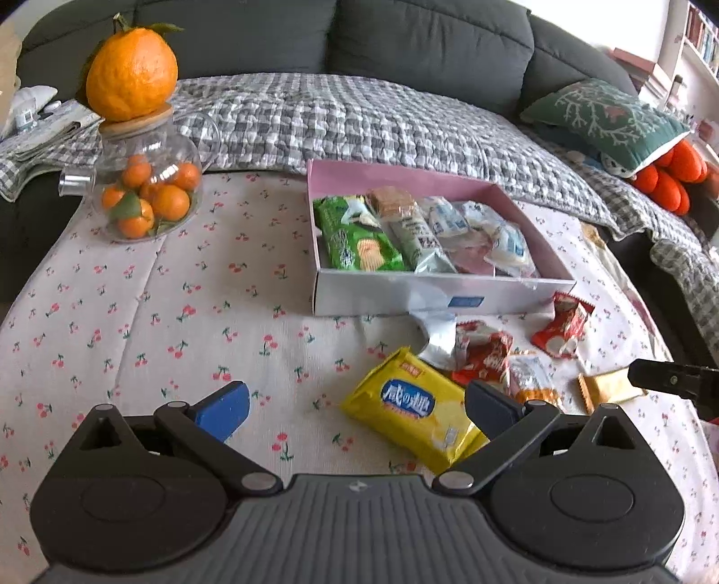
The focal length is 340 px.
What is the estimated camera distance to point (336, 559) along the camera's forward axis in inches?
1.59

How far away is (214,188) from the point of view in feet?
1.172

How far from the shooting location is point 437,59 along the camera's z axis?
660 millimetres

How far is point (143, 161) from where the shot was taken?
254 millimetres

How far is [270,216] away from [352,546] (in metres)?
0.336

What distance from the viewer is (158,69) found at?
199mm

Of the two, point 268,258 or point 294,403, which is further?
point 268,258

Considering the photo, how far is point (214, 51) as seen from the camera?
23.64 inches

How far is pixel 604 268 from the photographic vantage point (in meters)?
0.397

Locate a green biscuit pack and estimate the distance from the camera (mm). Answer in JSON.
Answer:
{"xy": [354, 238], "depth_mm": 253}

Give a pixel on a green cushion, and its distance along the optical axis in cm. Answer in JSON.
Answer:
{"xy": [605, 117], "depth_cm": 52.9}

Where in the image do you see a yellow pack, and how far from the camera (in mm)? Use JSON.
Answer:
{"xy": [412, 408], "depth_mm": 187}

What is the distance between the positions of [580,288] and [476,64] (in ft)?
2.308

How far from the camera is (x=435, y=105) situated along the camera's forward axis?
65.0cm

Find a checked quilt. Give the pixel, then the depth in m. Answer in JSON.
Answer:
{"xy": [359, 120], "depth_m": 0.400}

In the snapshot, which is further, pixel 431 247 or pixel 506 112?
pixel 506 112

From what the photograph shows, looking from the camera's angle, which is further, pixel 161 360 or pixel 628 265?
pixel 628 265

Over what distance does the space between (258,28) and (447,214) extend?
2.414 feet

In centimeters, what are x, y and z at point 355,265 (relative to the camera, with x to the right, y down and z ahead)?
(0.0, -2.9, 24.6)

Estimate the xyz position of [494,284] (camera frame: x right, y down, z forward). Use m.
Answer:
(0.111, -0.016, 0.250)

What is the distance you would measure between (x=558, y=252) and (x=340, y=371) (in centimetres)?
34.5

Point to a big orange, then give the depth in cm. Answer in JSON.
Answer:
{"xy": [131, 81], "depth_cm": 18.5}

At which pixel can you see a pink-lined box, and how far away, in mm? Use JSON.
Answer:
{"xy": [431, 180], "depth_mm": 378}
